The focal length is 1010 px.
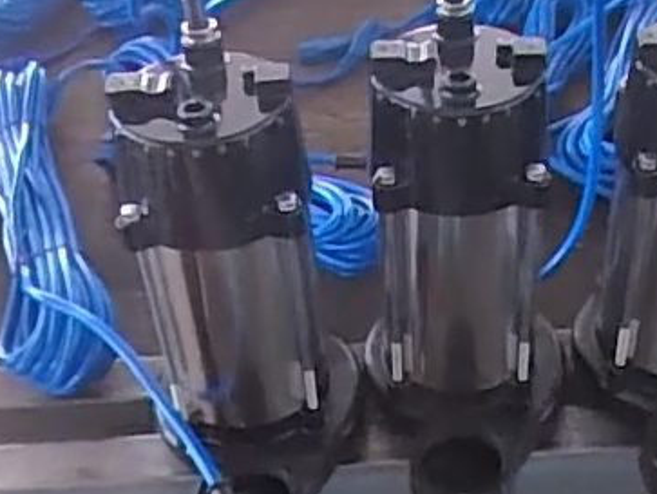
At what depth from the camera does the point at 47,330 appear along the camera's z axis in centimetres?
63.9

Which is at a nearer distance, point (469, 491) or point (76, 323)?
point (469, 491)

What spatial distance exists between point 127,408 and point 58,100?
32.5 cm

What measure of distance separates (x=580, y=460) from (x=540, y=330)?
8.0cm

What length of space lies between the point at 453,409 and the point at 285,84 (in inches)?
8.90

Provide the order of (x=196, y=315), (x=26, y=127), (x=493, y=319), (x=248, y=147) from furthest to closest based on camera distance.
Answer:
1. (x=26, y=127)
2. (x=493, y=319)
3. (x=196, y=315)
4. (x=248, y=147)

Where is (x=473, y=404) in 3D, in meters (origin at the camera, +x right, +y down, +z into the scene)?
(0.084, 0.091, 0.588)

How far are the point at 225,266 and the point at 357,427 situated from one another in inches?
6.01

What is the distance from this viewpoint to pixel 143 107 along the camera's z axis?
18.75 inches

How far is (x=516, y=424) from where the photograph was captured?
1.931 ft

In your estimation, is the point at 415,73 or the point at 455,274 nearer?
the point at 415,73

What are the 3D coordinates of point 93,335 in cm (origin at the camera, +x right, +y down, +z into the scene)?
(-14.0, 5.3, 62.5)

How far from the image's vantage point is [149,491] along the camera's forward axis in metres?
0.607

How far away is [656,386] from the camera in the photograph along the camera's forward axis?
584mm

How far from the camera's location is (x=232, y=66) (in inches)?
19.55

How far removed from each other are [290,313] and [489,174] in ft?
0.415

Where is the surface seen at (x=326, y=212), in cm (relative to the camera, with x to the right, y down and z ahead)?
(-0.1, -2.3, 68.7)

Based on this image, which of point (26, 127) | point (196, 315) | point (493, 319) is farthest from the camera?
point (26, 127)

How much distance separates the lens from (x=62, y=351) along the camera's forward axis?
2.081 ft

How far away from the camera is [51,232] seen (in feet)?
2.319

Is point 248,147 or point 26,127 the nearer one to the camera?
point 248,147

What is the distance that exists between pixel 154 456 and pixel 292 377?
0.108 metres

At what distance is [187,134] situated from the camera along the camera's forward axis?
0.461 metres
